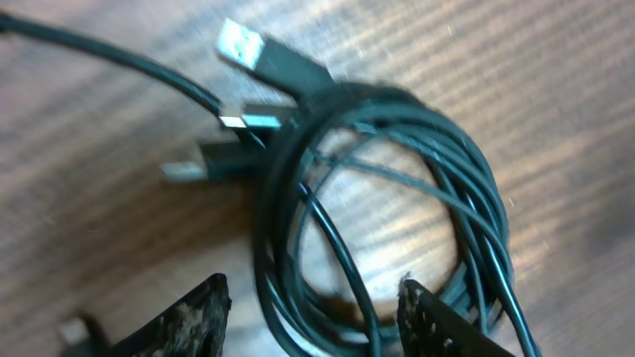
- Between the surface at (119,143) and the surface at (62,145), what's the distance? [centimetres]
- 1.7 cm
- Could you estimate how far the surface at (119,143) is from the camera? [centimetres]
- 10.9 cm
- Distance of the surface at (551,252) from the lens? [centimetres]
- 15.9 cm
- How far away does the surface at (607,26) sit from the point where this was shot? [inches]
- 6.2 in
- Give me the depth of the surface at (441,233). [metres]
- 0.142 m
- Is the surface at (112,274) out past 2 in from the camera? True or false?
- true
